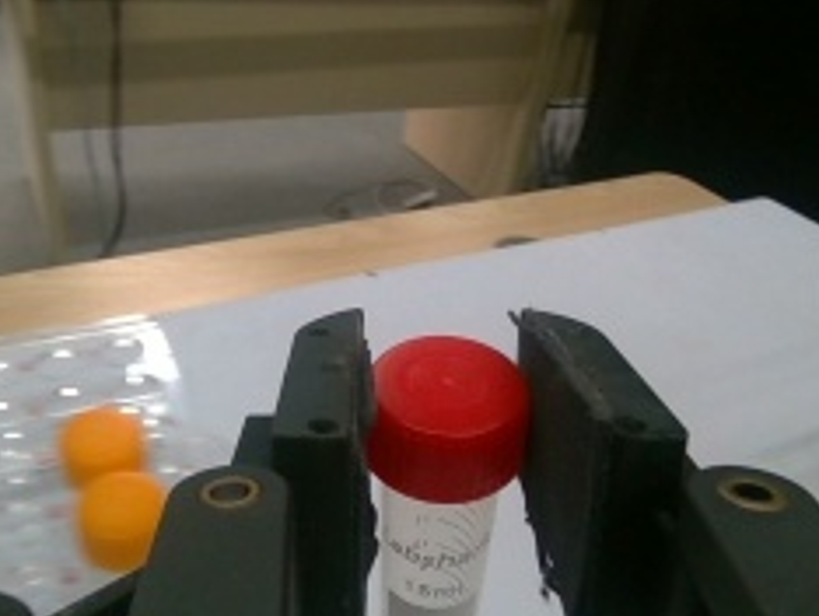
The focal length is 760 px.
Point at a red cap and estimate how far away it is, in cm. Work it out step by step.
Position in the image: (449, 432)
Endpoints: (378, 413), (525, 427)
Size in the image = √((525 − 378)² + (427 − 413)²) = 148 px
Actual size ≈ 1.9 cm
Depth = focal length × actual size / size in the image = 760 × 1.9 / 148 = 9.8 cm
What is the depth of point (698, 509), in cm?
6.9
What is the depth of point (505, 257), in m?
0.525
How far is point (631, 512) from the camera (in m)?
0.079
